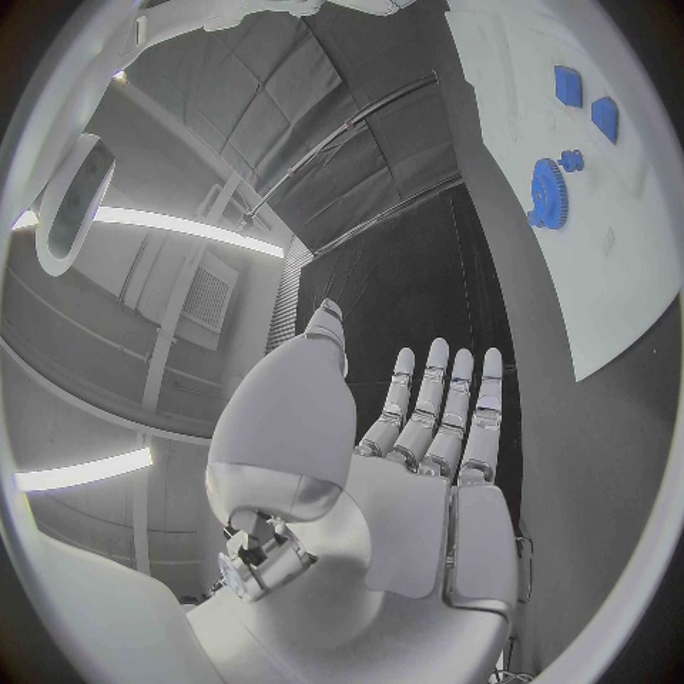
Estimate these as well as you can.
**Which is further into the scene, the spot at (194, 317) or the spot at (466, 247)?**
the spot at (194, 317)

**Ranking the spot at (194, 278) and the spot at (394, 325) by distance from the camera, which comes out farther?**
the spot at (194, 278)

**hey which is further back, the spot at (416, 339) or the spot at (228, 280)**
the spot at (228, 280)

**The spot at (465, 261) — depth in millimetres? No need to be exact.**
~758 mm

